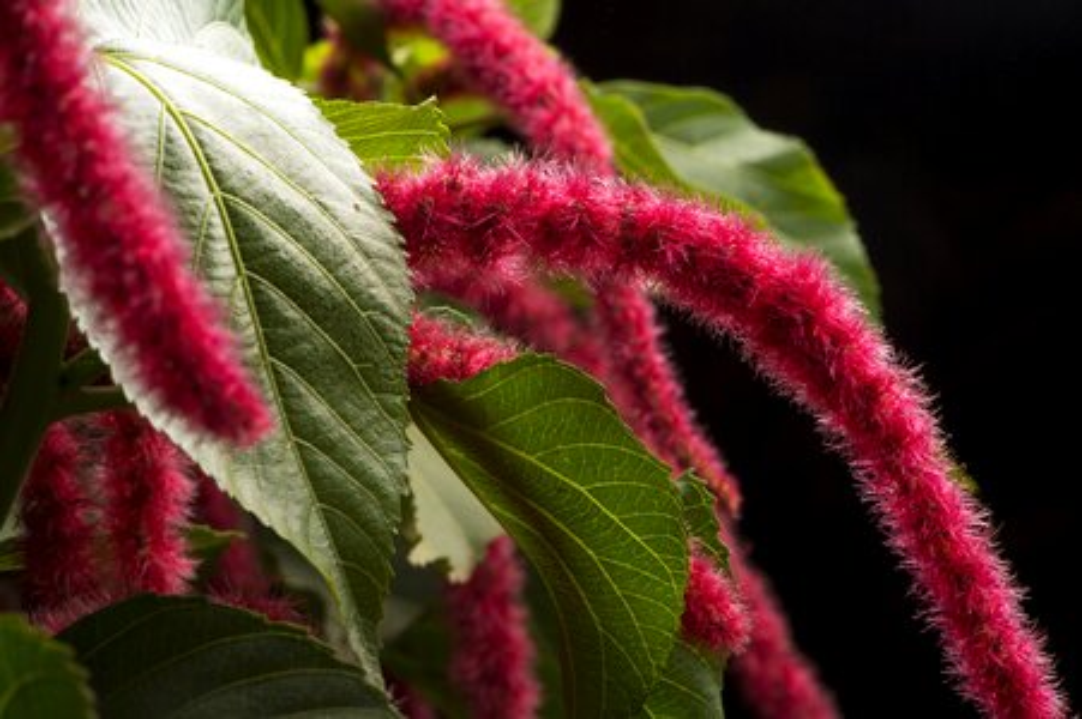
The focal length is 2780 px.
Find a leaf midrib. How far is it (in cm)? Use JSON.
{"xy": [250, 307], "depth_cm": 65.4}
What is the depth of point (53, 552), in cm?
70.7
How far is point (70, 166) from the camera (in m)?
0.52
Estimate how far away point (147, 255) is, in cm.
51.7
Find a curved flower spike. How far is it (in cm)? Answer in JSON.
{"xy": [145, 506], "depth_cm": 68.9}
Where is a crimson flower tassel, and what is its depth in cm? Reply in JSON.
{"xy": [58, 533], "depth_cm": 70.4}
